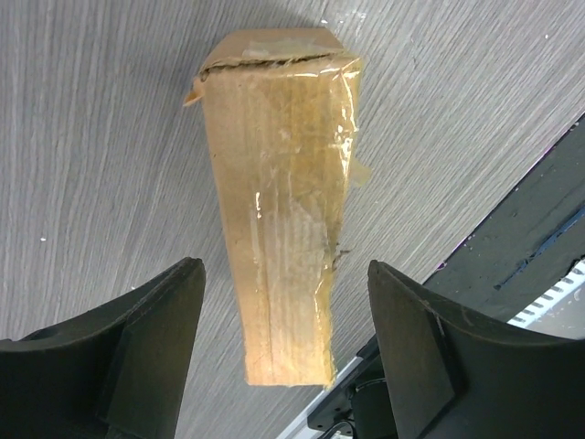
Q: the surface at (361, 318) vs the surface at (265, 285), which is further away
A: The surface at (361, 318), I'd say.
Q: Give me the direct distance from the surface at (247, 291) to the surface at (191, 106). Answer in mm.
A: It's about 115 mm.
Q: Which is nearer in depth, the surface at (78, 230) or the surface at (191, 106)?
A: Closer: the surface at (191, 106)
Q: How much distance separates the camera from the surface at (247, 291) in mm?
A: Its depth is about 165 mm.
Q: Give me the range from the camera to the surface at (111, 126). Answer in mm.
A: I'd estimate 213 mm.
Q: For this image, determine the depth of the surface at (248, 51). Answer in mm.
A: The surface at (248, 51) sits about 116 mm away.
